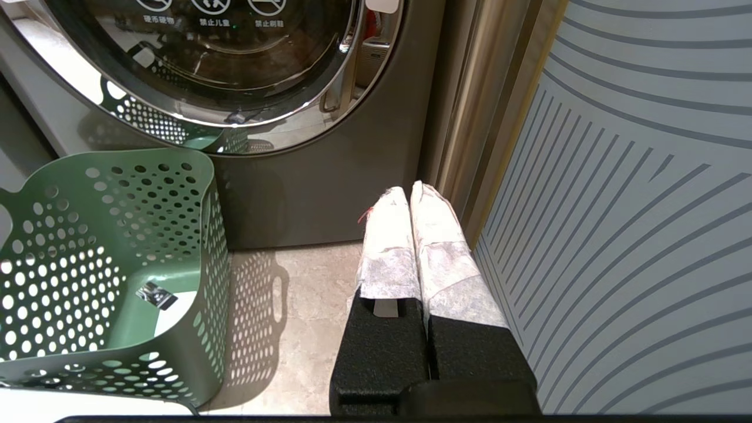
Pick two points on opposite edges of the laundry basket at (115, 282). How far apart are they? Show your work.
Physical size ≈ 39.1 cm
Edge pixels: (115, 151), (115, 395)
Apparent size = 395 − 151 = 244 px
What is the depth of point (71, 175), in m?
0.640
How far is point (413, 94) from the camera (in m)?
0.663
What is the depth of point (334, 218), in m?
0.845
